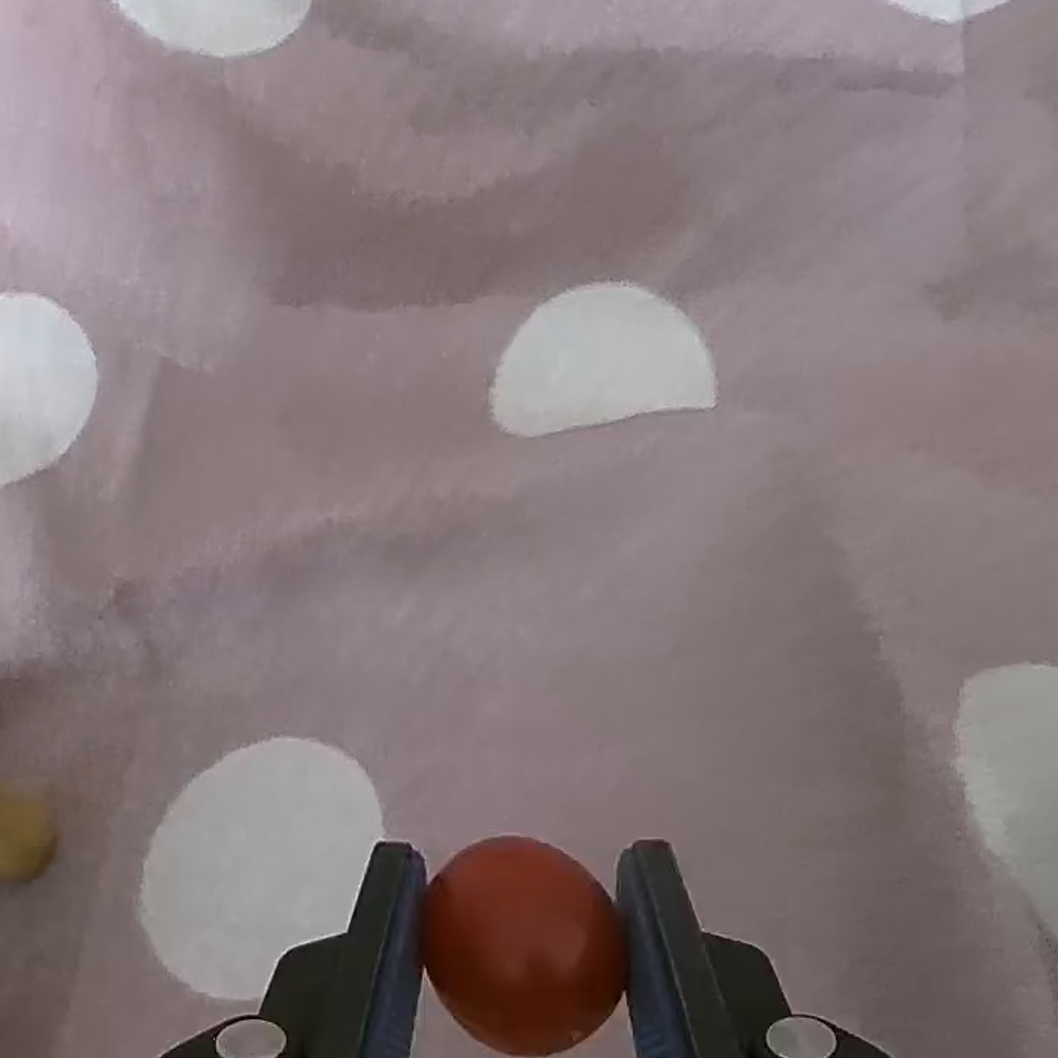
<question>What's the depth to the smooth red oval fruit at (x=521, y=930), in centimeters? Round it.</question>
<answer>approximately 11 cm</answer>
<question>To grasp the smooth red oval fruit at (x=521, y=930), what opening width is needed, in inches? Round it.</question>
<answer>approximately 1 in</answer>
